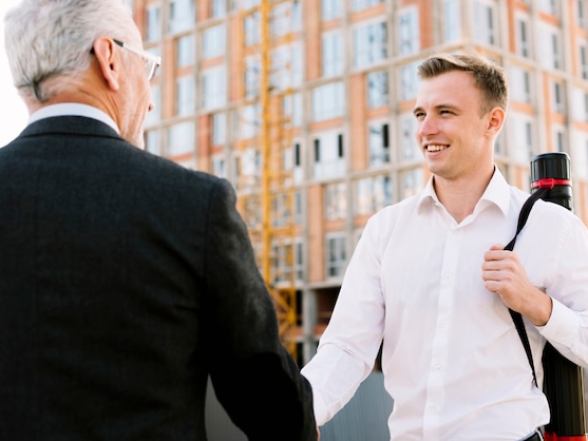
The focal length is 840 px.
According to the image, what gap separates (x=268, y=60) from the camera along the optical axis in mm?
36950

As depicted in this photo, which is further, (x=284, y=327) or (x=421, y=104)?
(x=284, y=327)

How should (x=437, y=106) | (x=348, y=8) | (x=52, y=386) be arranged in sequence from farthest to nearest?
(x=348, y=8) → (x=437, y=106) → (x=52, y=386)

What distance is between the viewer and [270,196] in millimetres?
36105

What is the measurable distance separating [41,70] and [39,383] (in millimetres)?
667

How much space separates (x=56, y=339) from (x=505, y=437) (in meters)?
1.63

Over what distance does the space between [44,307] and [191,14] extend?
40.3 metres

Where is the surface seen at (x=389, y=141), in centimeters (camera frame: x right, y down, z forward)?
(361, -299, 3197)

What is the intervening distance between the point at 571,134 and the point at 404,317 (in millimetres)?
33207

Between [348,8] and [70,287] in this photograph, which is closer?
[70,287]

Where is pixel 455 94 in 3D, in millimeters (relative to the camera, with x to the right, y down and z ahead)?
(586, -457, 3045)

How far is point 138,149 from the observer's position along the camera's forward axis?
1.85 m

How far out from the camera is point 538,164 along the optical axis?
3.09 metres

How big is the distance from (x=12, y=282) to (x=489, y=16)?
108 ft

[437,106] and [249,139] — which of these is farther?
[249,139]

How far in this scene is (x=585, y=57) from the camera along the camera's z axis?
36258mm

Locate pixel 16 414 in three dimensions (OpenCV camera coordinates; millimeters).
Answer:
(-529, 369, 1608)

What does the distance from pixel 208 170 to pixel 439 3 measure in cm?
1284

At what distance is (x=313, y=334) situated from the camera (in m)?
33.9

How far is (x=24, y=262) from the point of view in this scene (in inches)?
64.7

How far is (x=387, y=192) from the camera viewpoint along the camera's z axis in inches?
1258

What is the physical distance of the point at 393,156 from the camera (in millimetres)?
31654

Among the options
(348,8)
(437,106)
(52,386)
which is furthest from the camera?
(348,8)
